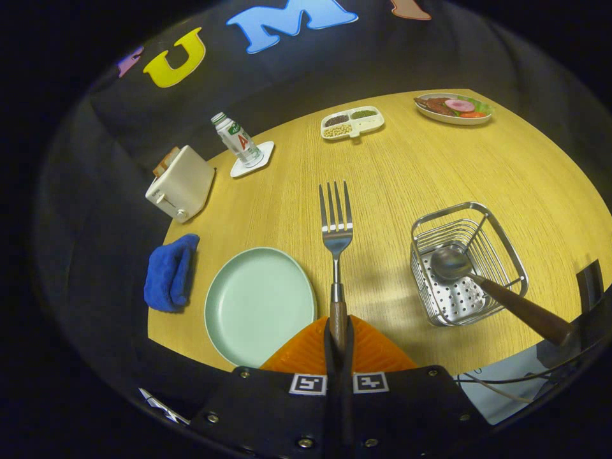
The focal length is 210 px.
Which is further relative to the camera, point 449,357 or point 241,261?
point 241,261

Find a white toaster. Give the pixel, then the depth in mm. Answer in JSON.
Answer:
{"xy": [180, 184], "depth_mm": 499}

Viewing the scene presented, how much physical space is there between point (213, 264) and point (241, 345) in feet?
0.68

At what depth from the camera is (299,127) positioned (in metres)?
0.62

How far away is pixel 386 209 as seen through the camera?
297 millimetres

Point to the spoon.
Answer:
(488, 287)

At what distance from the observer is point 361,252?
276mm

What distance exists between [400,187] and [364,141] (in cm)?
18.8

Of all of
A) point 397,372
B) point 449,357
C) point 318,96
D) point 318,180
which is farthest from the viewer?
point 318,96

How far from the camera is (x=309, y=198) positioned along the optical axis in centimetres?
38.5

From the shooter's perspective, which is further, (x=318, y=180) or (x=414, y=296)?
(x=318, y=180)

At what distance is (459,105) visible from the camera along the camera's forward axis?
0.34 meters

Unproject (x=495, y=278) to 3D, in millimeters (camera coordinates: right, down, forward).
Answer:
(218, 66, 163)

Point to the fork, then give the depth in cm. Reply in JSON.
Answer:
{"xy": [335, 229], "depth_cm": 16.4}

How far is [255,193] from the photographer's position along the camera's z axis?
479 mm

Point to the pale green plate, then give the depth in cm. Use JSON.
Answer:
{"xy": [259, 303], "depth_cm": 29.0}

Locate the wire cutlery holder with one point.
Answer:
(456, 299)

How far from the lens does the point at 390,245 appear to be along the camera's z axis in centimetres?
26.3

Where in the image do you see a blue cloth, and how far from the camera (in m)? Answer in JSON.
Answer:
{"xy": [170, 273], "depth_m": 0.365}

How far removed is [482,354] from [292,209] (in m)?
0.39

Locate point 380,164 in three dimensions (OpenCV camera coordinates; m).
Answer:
(0.136, -0.143, 0.358)

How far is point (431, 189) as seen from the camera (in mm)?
281

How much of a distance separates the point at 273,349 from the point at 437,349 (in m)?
0.21
